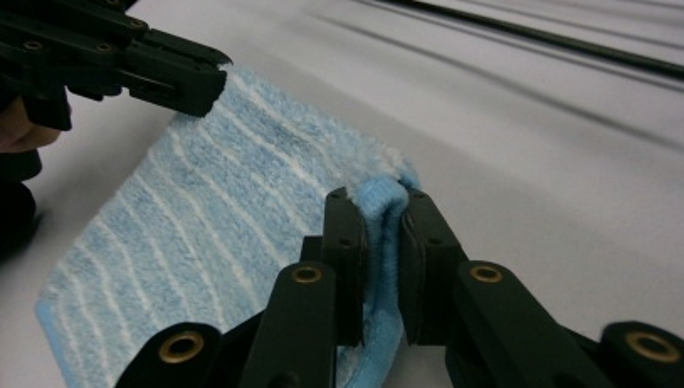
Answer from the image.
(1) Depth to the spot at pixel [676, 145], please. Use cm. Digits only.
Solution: 11.7
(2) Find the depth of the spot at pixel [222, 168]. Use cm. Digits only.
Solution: 15.8
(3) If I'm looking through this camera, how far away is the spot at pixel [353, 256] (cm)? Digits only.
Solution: 7.2
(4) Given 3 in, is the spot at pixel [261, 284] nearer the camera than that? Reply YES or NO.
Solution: NO
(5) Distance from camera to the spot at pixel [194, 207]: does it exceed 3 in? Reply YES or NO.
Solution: YES
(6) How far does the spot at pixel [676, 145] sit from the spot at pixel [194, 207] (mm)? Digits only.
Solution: 180
